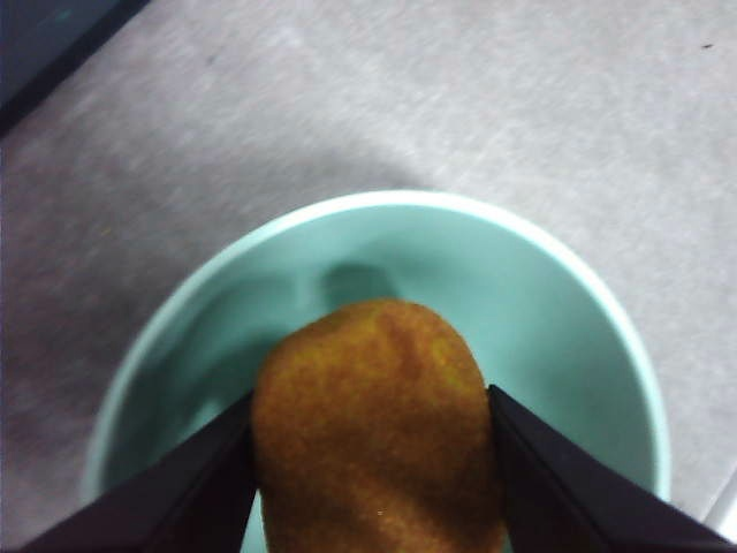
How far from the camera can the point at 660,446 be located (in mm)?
120

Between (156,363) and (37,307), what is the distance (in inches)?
2.53

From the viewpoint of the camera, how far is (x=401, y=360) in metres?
0.10

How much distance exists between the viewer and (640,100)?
19.0 centimetres

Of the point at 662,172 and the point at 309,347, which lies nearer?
the point at 309,347

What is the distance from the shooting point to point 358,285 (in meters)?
0.15

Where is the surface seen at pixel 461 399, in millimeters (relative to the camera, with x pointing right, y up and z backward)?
(16, -24, -103)

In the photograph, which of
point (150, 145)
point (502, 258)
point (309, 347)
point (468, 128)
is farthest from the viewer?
point (468, 128)

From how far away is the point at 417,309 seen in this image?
11.4 cm

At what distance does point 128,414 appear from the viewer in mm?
101

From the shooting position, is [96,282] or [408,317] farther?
[96,282]

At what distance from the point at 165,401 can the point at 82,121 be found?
89 millimetres

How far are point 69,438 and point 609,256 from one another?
0.584ft

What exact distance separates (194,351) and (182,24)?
102 millimetres

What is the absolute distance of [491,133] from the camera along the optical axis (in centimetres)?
17.8

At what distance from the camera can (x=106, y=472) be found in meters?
0.10

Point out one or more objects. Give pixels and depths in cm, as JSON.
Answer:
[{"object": "fruit", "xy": [374, 427], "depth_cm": 9.7}]

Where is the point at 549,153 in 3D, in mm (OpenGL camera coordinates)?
(60, 43, -181)
